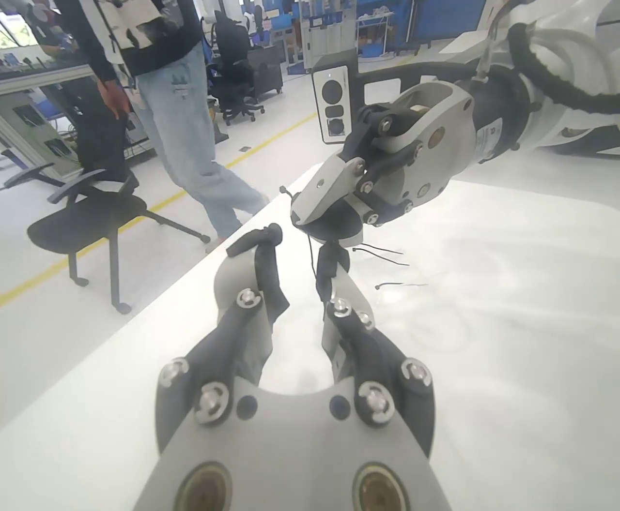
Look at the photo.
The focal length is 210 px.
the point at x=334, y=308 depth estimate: 0.089 meters.
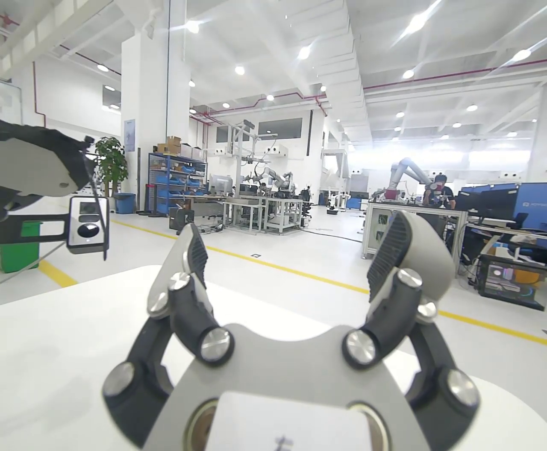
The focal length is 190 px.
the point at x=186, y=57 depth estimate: 4.966 meters.
